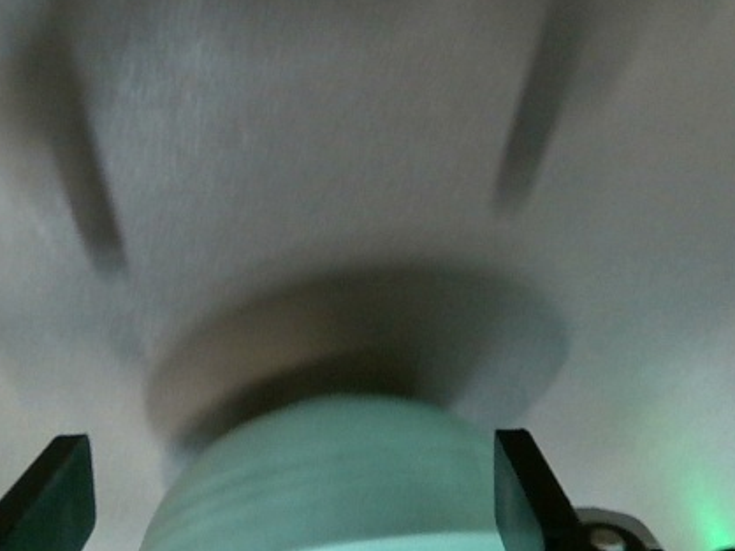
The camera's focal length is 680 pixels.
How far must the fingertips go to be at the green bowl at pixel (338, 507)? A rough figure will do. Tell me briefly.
The green bowl at pixel (338, 507) is located 2 centimeters from the end effector's fingertips.
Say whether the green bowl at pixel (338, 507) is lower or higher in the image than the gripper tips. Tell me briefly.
In the image, the green bowl at pixel (338, 507) appears lower than the gripper tips.
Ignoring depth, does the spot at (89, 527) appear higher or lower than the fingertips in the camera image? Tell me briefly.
In the camera image, the spot at (89, 527) appears lower than the fingertips.
